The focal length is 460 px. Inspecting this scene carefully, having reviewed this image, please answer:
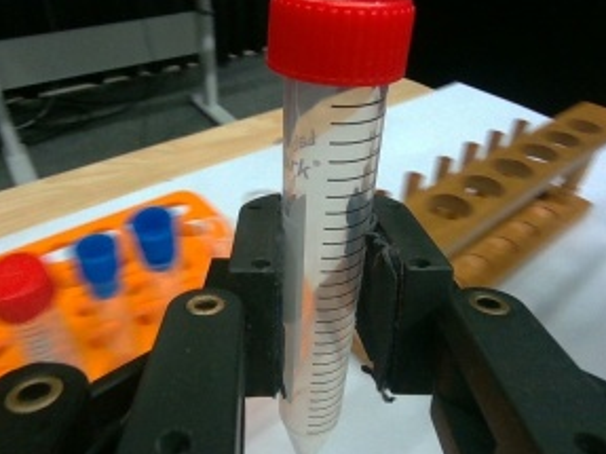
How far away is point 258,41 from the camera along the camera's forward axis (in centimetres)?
236.9

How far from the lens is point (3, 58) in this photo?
1356 millimetres

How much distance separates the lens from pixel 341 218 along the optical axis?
78 mm

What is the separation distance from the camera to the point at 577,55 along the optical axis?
981mm

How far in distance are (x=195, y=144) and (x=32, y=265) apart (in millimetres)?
355

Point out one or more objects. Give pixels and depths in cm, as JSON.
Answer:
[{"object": "red cap", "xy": [341, 36], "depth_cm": 6.3}, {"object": "wooden rack", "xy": [505, 191], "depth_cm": 24.3}]

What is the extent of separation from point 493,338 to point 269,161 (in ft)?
1.201

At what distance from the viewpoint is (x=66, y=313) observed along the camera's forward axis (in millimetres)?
209

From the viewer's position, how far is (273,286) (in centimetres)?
7.6

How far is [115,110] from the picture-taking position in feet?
6.101

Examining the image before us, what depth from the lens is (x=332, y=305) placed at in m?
0.089

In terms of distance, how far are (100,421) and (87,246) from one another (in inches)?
4.01

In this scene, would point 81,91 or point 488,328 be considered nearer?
point 488,328

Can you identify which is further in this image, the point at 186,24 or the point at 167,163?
the point at 186,24

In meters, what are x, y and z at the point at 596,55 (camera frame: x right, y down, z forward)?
(0.592, -0.346, 0.949)

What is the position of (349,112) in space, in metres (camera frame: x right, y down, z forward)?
(0.007, -0.018, 0.071)

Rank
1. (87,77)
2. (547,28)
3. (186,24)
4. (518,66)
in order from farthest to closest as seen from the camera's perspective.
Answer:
(87,77)
(186,24)
(518,66)
(547,28)

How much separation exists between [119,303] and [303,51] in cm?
12.7
